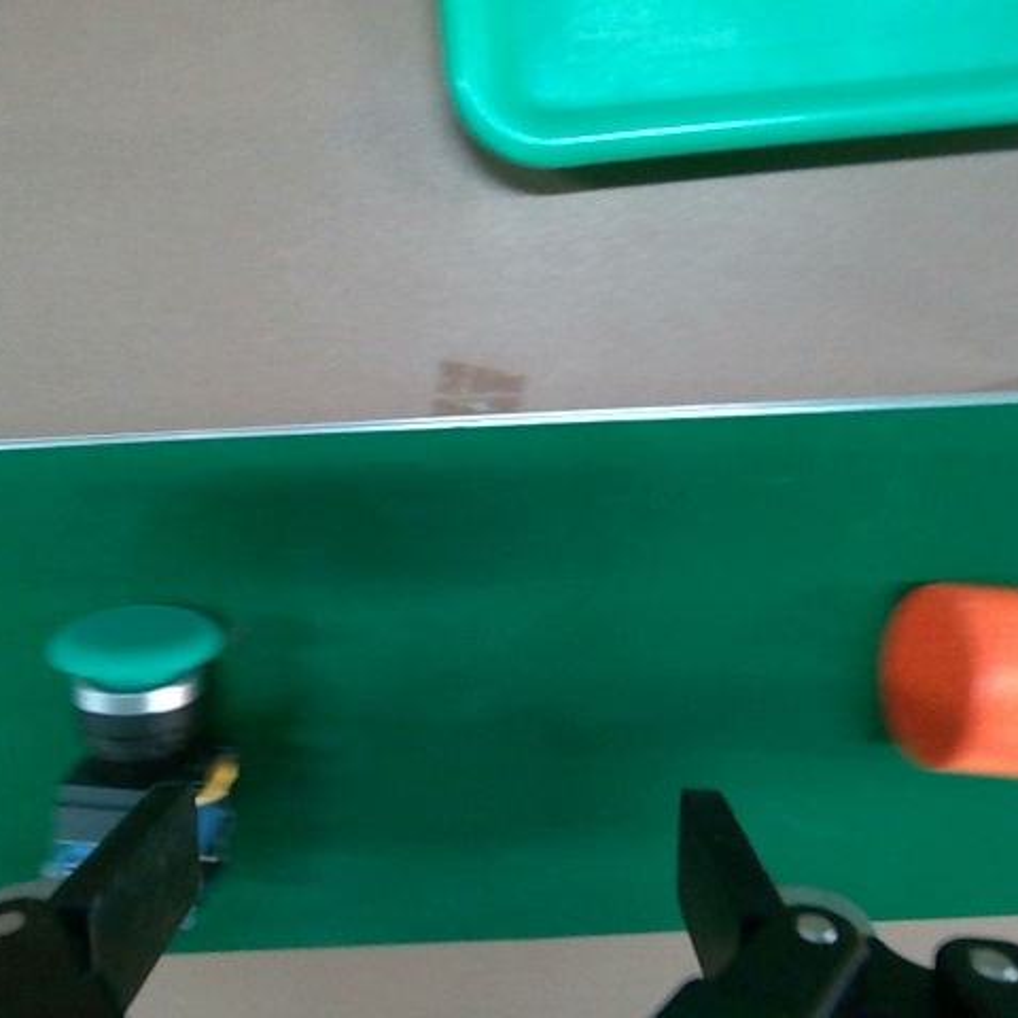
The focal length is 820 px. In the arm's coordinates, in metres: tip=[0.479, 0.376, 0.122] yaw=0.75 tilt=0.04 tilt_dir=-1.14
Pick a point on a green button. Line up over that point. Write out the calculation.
Green button: pixel (138, 647)
Going straight down, the gripper lands at: (459, 699)
Gap right in the picture: about -0.081 m
Gap up in the picture: about 0.020 m
Picture right, in the arm's axes = (cos(yaw), sin(yaw)) = (cos(0.75), sin(0.75)) = (0.732, 0.682)
Picture up, in the arm's axes = (-sin(yaw), cos(yaw)) = (-0.682, 0.732)
Move = gap right * picture right + gap up * picture up = -0.081 * (0.732, 0.682) + 0.020 * (-0.682, 0.732) = (-0.073, -0.041) m
New position = tip + move = (0.479, 0.376) + (-0.073, -0.041) = (0.406, 0.335) m
Length of the move = sqrt((-0.073)^2 + (-0.041)^2) = 0.084 m
Lined up already (within 0.02 m)? 0.084 >= 0.02, so no
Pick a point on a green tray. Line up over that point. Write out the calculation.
Green tray: pixel (563, 83)
Going straight down, the gripper lands at: (459, 699)
Gap right in the picture: about 0.034 m
Gap up in the picture: about 0.179 m
Picture right, in the arm's axes = (cos(yaw), sin(yaw)) = (cos(0.75), sin(0.75)) = (0.732, 0.682)
Picture up, in the arm's axes = (-sin(yaw), cos(yaw)) = (-0.682, 0.732)
Move = gap right * picture right + gap up * picture up = 0.034 * (0.732, 0.682) + 0.179 * (-0.682, 0.732) = (-0.097, 0.154) m
New position = tip + move = (0.479, 0.376) + (-0.097, 0.154) = (0.382, 0.530) m
Length of the move = sqrt((-0.097)^2 + 0.154^2) = 0.182 m
Lined up already (within 0.02 m)? 0.182 >= 0.02, so no
